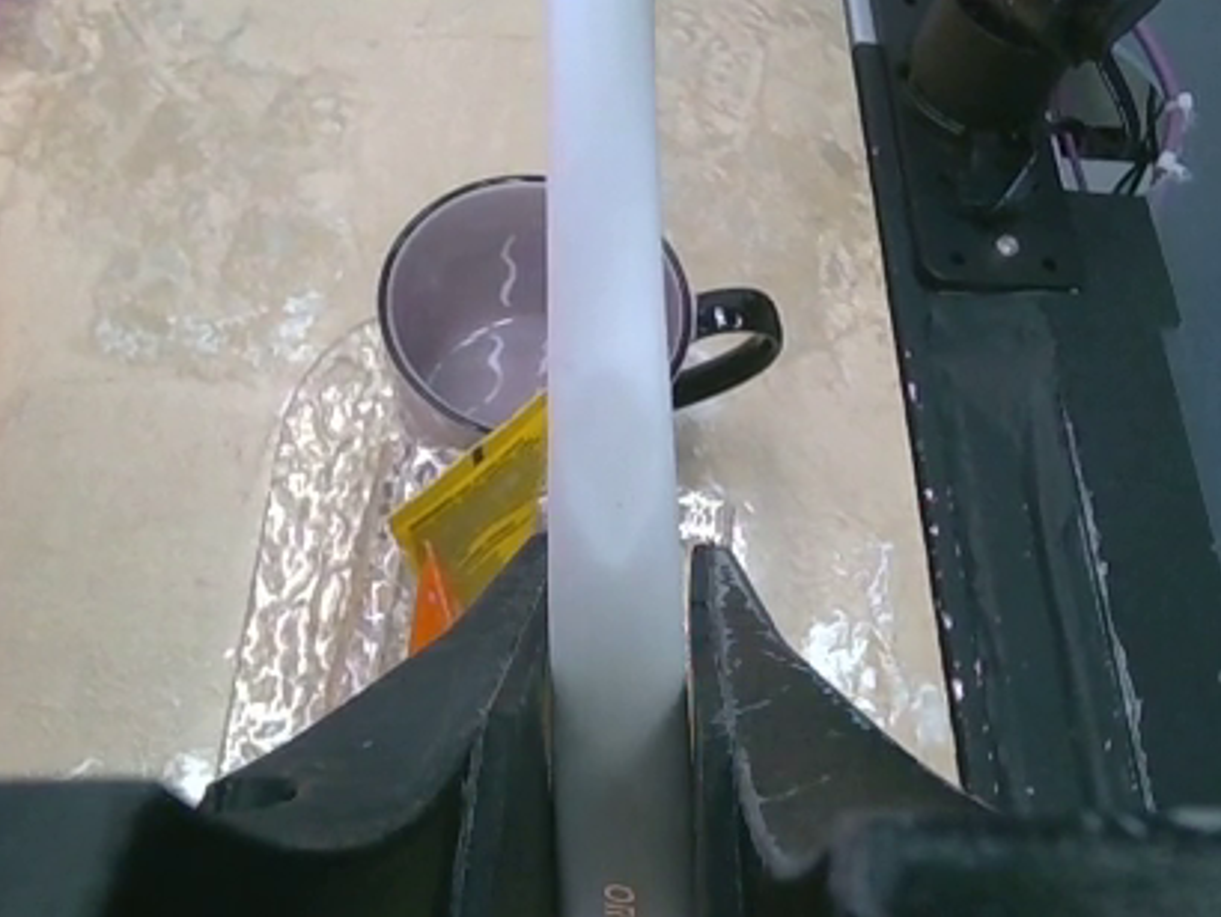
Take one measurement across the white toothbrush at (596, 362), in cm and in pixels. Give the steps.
True span ≈ 1.1 cm
Edge pixels: (550, 363), (666, 361)
Span in the image = √((666 − 550)² + (363 − 361)²) = 116 px
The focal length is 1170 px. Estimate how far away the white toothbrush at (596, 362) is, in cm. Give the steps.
Depth = focal length × true span / span in the image = 1170 × 1.1 / 116 = 11.1 cm
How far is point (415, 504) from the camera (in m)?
0.24
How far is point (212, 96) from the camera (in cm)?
45.1
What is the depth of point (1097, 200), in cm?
50.3
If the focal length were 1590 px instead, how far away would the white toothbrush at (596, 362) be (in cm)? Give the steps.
Depth = focal length × true span / span in the image = 1590 × 1.1 / 116 = 15.1 cm
